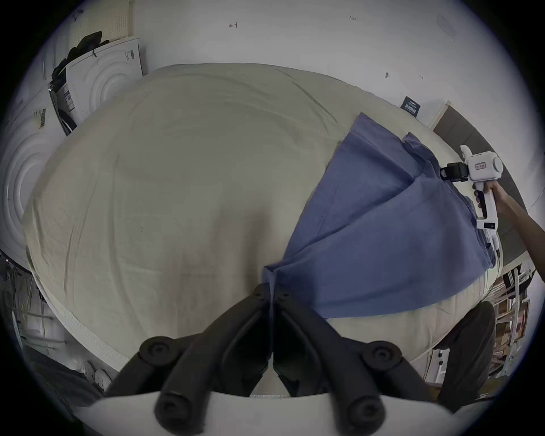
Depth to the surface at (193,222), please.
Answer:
12.6 centimetres
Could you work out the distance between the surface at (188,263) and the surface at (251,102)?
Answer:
27.9 centimetres
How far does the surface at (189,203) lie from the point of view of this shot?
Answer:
13.3 centimetres
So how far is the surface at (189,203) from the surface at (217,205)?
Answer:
2.6 centimetres
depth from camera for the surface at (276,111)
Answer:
23.2 centimetres
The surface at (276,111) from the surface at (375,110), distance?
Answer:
43.0 centimetres
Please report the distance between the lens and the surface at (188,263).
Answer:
11.1 centimetres
